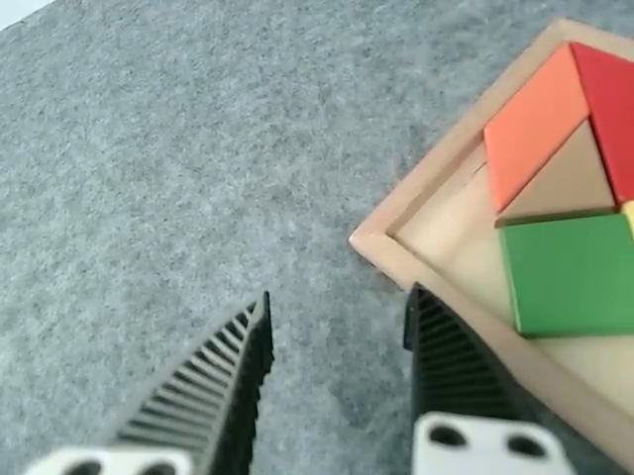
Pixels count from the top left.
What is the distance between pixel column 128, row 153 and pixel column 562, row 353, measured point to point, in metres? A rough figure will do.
Straight line: 0.22 m.

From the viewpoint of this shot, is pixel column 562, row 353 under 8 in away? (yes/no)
Yes.

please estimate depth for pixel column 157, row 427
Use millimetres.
Roughly 83 mm.

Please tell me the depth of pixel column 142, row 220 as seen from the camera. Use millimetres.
The depth is 220 mm.

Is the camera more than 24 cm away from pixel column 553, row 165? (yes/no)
No.

